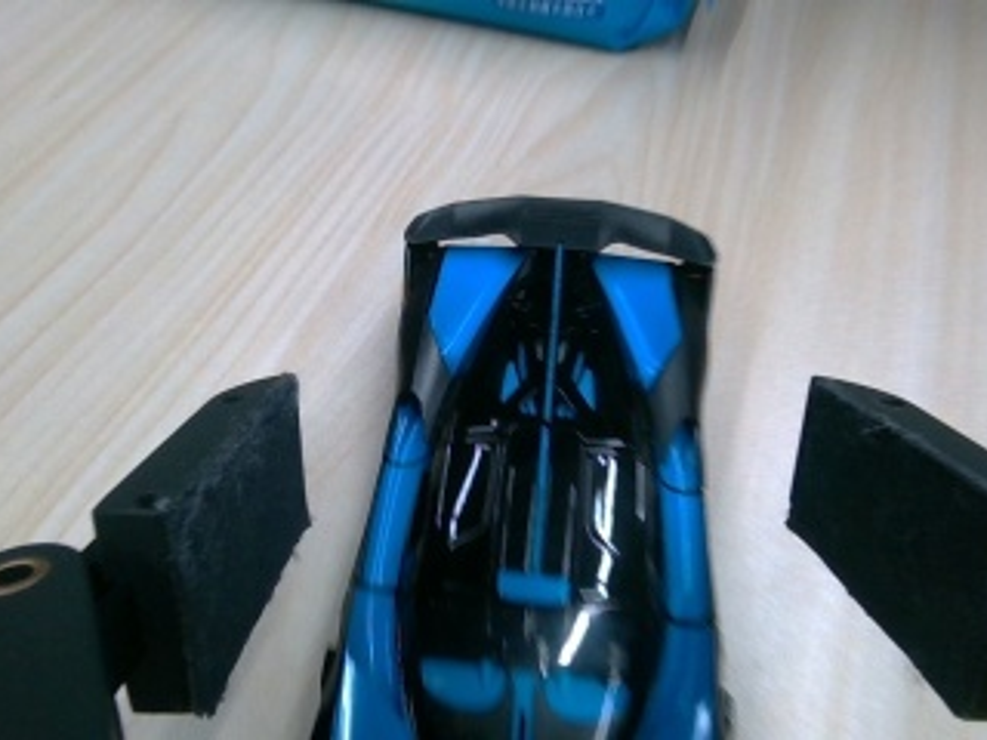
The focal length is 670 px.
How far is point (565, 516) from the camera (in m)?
0.119
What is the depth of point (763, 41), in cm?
24.3
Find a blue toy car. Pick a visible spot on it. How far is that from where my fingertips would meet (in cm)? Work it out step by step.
Where the fingertips would meet: at (547, 414), depth ≈ 11.4 cm
Blue toy car: at (528, 621), depth ≈ 11.1 cm
Ahead = object depth - fingertip depth = 11.1 - 11.4 = -0.3 cm
Right of the fingertips ≈ -0.3 cm
Down from the fingertips ≈ 3.4 cm
Distance = √(ahead² + right² + down²) = √((-0.3)² + (-0.3)² + 3.4²) = 3.4 cm
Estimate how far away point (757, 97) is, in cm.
22.6
